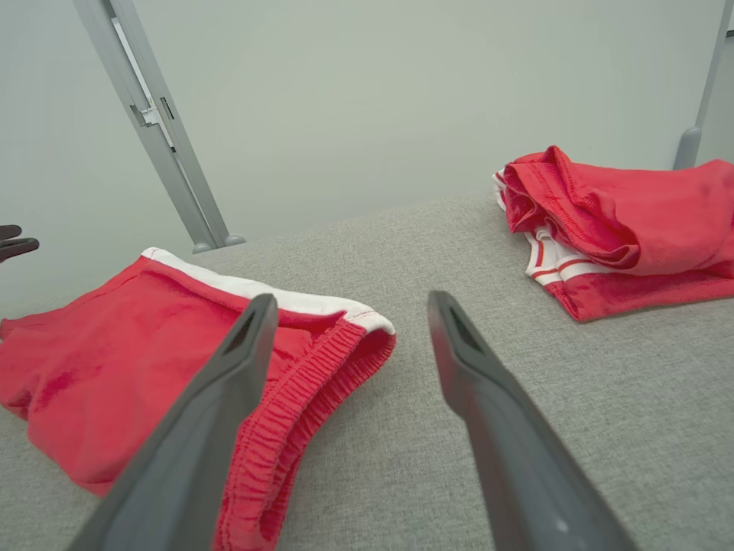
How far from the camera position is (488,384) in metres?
0.079

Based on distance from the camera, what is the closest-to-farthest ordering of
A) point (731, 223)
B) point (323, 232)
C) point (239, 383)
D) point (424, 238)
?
point (239, 383), point (731, 223), point (424, 238), point (323, 232)

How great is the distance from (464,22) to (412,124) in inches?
6.60

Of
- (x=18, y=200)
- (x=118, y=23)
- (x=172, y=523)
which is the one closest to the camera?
(x=172, y=523)

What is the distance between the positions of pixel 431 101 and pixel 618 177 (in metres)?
0.413

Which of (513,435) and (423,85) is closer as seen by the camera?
(513,435)

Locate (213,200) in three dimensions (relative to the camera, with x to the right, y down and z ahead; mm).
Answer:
(-285, -139, 683)

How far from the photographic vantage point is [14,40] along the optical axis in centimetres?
49.9

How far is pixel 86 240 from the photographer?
68.1 centimetres

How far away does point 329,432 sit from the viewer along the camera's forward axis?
0.192 m

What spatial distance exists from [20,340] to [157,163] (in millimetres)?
478

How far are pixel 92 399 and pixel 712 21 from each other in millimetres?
1011

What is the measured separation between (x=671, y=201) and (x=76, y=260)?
89.0 cm

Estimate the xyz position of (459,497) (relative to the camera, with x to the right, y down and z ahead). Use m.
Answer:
(0.039, 0.094, 0.161)

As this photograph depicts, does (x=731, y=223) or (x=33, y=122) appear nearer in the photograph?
(x=731, y=223)

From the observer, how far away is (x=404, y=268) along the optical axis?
302mm

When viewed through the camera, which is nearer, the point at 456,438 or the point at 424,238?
the point at 456,438

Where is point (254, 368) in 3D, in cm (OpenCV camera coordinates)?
(-2.6, 2.1, 8.5)

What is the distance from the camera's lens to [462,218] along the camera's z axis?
363 millimetres

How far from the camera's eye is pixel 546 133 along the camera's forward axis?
0.716 metres

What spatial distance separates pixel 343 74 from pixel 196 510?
25.83 inches

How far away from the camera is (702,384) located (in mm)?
187

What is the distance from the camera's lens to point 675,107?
730 millimetres
